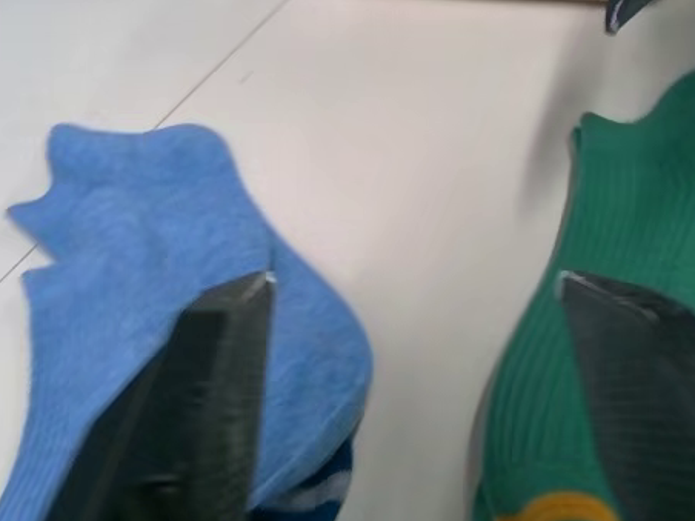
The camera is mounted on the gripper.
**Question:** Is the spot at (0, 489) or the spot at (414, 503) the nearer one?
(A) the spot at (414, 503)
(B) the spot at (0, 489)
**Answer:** A

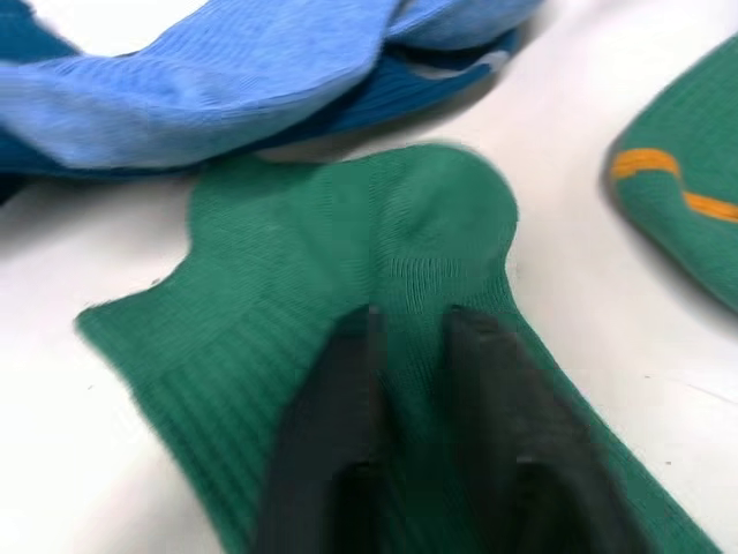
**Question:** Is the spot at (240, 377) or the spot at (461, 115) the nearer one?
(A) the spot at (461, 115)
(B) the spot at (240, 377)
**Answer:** B

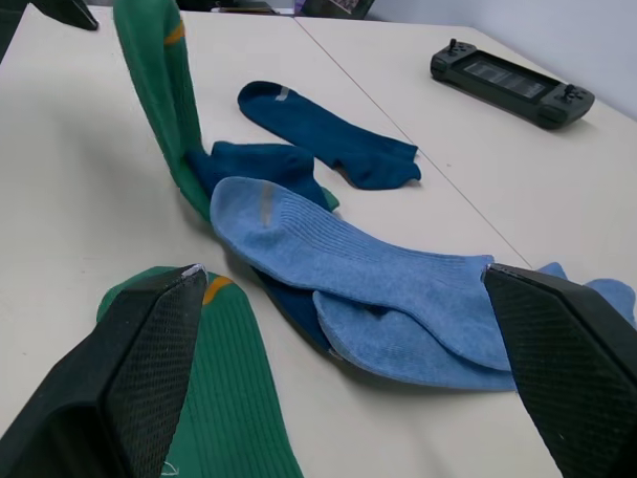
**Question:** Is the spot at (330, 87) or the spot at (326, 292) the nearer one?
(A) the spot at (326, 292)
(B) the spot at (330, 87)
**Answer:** A

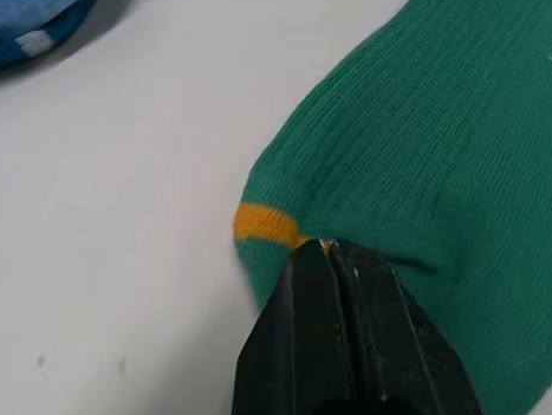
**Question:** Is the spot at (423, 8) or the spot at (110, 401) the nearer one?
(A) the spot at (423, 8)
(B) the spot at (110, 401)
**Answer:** B

